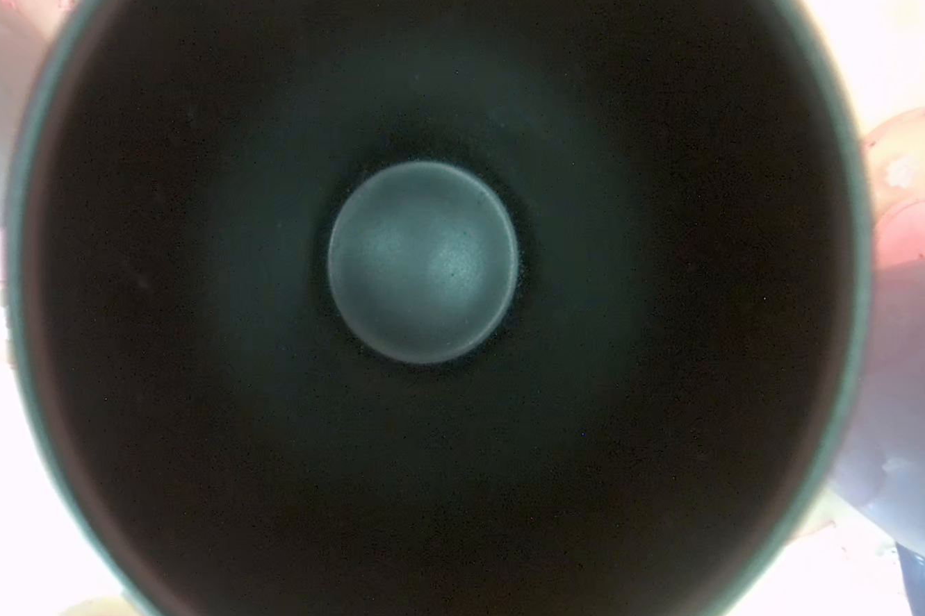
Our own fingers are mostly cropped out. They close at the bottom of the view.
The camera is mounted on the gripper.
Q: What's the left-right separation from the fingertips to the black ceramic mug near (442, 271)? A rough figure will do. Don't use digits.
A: Right eight millimetres.
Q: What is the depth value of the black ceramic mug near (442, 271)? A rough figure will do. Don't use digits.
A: One hundred thirty-seven millimetres.
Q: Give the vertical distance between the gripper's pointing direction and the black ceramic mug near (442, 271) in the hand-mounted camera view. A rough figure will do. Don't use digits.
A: Up thirty-six millimetres.
